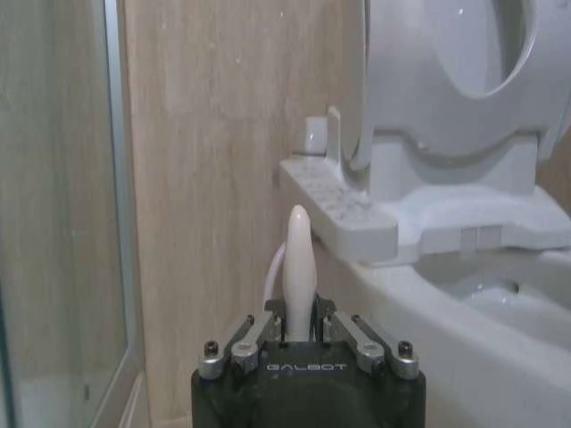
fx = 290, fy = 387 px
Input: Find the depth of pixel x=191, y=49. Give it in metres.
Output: 0.626 metres
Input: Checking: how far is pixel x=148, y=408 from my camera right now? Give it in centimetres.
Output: 60.7 centimetres
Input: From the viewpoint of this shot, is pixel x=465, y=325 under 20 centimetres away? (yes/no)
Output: no
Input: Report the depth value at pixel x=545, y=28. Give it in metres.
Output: 0.438 metres
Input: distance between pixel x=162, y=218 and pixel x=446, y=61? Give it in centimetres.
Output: 58.5 centimetres
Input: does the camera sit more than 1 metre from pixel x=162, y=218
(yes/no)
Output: no
